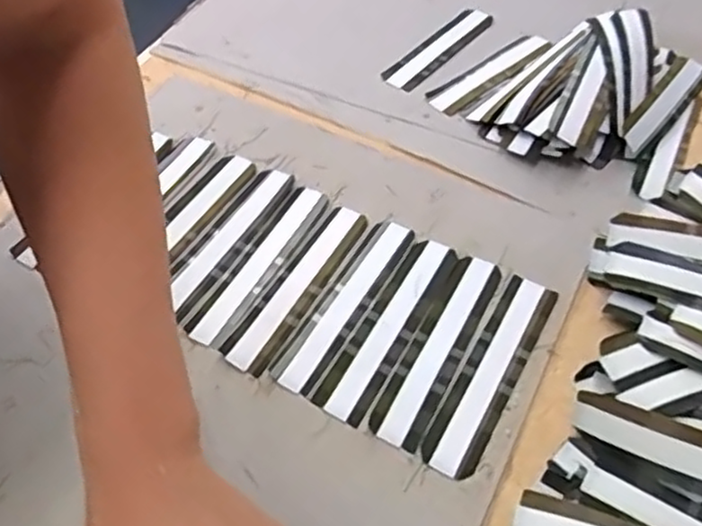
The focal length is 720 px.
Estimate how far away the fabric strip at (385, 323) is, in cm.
45.3
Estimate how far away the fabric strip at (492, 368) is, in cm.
43.1
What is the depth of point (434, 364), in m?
0.439
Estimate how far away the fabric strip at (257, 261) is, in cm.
48.7
